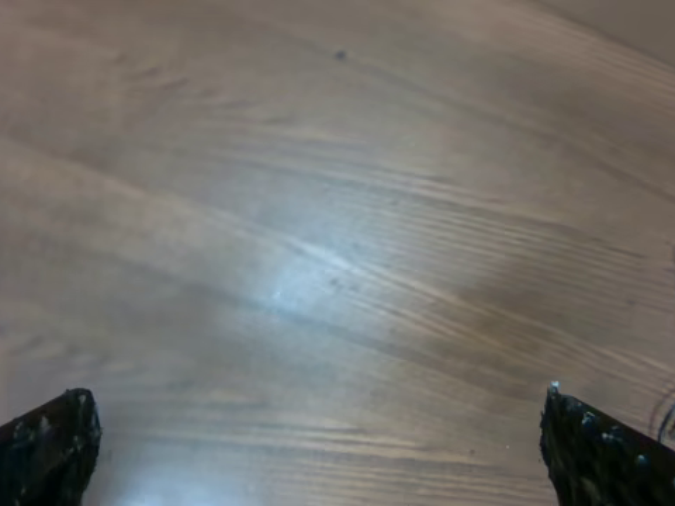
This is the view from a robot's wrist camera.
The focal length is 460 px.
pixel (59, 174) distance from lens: 42.6cm
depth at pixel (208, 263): 44.8cm
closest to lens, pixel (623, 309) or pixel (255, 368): pixel (255, 368)
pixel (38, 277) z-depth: 41.3cm
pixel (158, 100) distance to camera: 45.3cm
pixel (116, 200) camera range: 43.5cm
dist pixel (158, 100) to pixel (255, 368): 28.5cm
